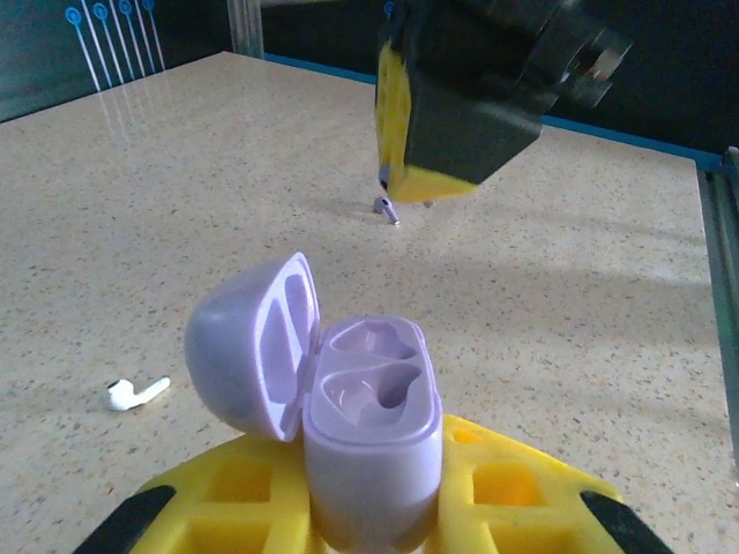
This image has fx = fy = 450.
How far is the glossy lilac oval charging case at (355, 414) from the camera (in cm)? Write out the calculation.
Physical size ≈ 4.5 cm
Opposite edges: (233, 278), (435, 504)
Size in pixels = √((435 - 233)² + (504 - 278)²) = 303 px
Distance from the camera = focal length · physical size / size in pixels = 450 · 4.5 / 303 = 6.7 cm
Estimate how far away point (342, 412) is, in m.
0.061
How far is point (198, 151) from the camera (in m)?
0.466
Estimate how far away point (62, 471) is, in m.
0.212
